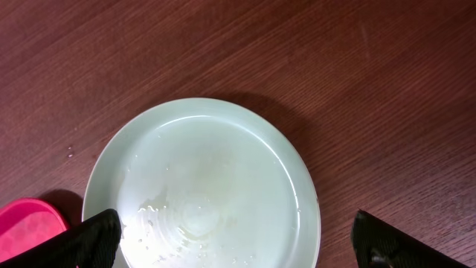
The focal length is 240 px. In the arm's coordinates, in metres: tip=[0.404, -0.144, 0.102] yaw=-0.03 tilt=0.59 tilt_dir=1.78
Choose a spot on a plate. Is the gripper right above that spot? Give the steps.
Plate: pixel (201, 177)
Going straight down, the gripper lands at: (255, 194)
Offset right in the picture ~ -0.045 m
Offset up in the picture ~ 0.012 m
Picture right, in the arm's axes = (cos(yaw), sin(yaw)) = (cos(-0.03), sin(-0.03)) = (1.000, -0.030)
Picture up, in the arm's axes = (-sin(yaw), cos(yaw)) = (0.030, 1.000)
Move = offset right * picture right + offset up * picture up = -0.045 * (1.000, -0.030) + 0.012 * (0.030, 1.000) = (-0.045, 0.013) m
Goal = tip + move = (0.404, -0.144) + (-0.045, 0.013) = (0.359, -0.131) m
Length of the move = sqrt((-0.045)**2 + 0.013**2) = 0.047 m
Lined up (within 0.02 m)? 0.047 >= 0.02, so no
